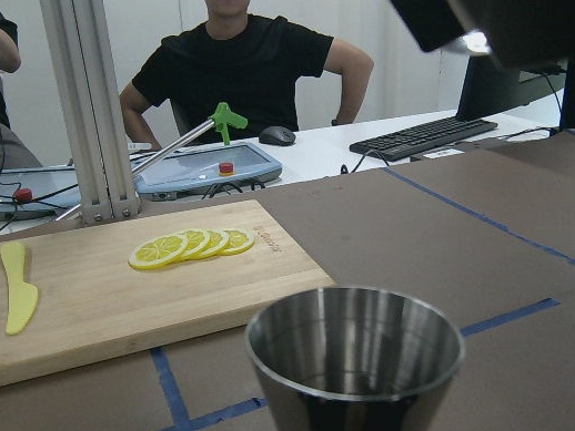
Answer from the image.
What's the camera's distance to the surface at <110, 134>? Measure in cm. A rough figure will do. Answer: 61 cm
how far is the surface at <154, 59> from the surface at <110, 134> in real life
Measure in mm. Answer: 1127 mm
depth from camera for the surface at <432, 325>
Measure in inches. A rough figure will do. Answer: 5 in
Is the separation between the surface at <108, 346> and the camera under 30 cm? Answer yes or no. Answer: no
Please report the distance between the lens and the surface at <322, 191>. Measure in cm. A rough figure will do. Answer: 72 cm
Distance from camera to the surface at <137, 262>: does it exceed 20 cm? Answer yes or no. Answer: yes
